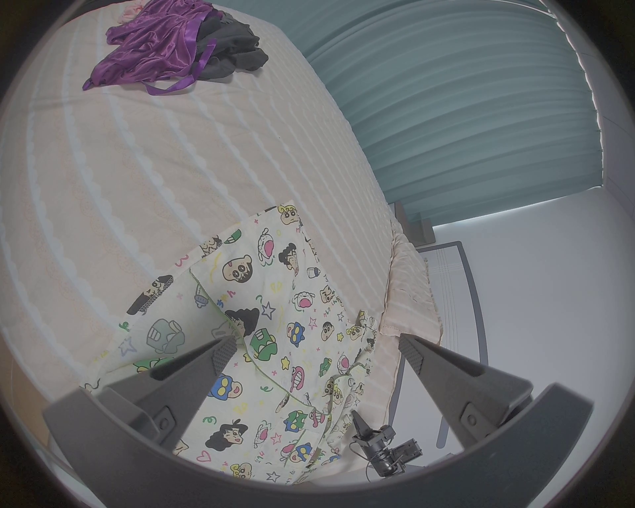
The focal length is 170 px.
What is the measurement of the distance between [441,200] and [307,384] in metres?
1.684

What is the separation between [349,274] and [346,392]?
0.321m

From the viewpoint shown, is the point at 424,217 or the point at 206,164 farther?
the point at 424,217

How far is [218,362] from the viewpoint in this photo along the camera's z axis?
2.72 inches

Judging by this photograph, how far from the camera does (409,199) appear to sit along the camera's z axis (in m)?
1.423

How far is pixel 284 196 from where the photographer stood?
34.8cm

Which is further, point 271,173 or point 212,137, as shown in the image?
point 271,173

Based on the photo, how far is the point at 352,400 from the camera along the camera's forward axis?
37.1cm

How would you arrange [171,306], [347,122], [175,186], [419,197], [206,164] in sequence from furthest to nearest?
[419,197] > [347,122] > [206,164] > [175,186] > [171,306]

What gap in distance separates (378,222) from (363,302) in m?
0.479

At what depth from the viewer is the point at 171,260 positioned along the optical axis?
0.171 metres

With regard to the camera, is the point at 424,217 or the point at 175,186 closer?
the point at 175,186

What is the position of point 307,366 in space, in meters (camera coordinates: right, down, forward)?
(-0.018, 0.217, 0.294)

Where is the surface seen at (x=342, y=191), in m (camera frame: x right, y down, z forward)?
(0.093, -0.220, 0.581)

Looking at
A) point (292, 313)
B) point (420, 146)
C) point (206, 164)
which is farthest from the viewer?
point (420, 146)

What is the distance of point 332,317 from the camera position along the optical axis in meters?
0.391

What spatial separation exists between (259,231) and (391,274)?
27.64 inches

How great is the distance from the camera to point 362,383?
400 mm

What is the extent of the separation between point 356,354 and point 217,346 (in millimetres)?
452

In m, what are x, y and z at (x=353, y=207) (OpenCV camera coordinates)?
(0.139, -0.175, 0.625)

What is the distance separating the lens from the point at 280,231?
0.318m

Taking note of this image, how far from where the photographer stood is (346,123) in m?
0.858

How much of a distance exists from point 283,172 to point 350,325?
0.420 meters
